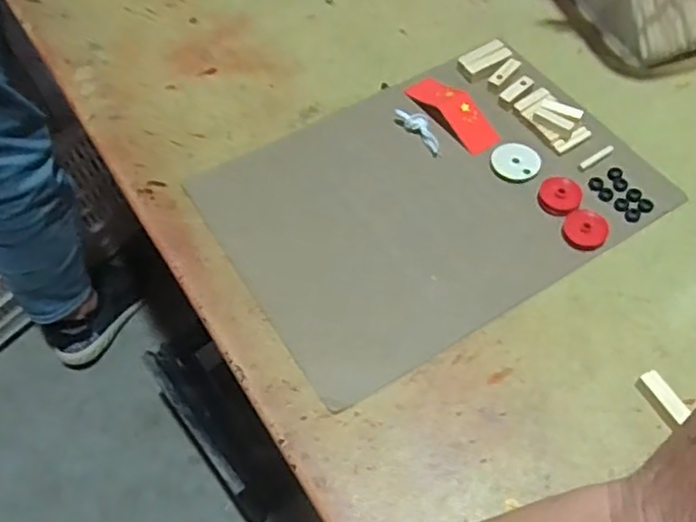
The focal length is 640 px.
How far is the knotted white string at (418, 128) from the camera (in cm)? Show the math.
Edge pixels: (394, 110), (439, 151)
Physical size ≈ 4.4 cm
Size in pixels = √((439 − 394)² + (151 − 110)²) = 61 px
Distance = focal length × physical size / size in pixels = 640 × 4.4 / 61 = 46.2 cm
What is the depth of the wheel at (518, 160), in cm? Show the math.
Edge pixels: (489, 162), (541, 162)
Physical size ≈ 3.7 cm
Size in pixels = 541 − 489 = 52 px
Distance = focal length × physical size / size in pixels = 640 × 3.7 / 52 = 45.5 cm
